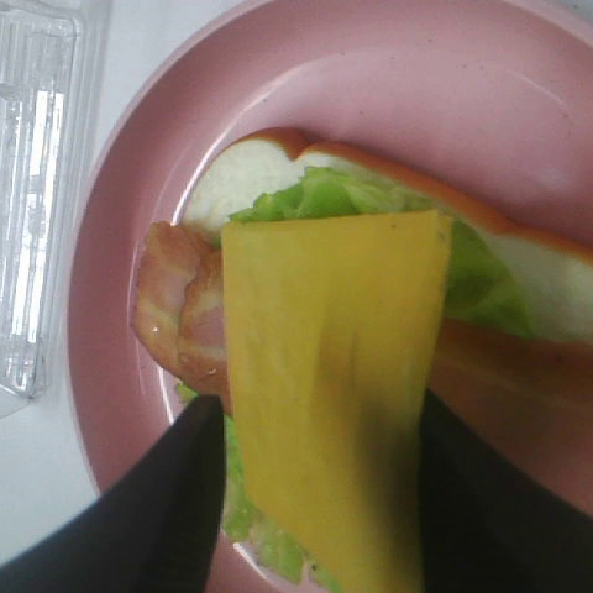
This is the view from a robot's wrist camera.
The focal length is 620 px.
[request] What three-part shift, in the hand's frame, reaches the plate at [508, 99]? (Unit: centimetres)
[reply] 5.2 to the right, 5.8 up and 5.4 forward
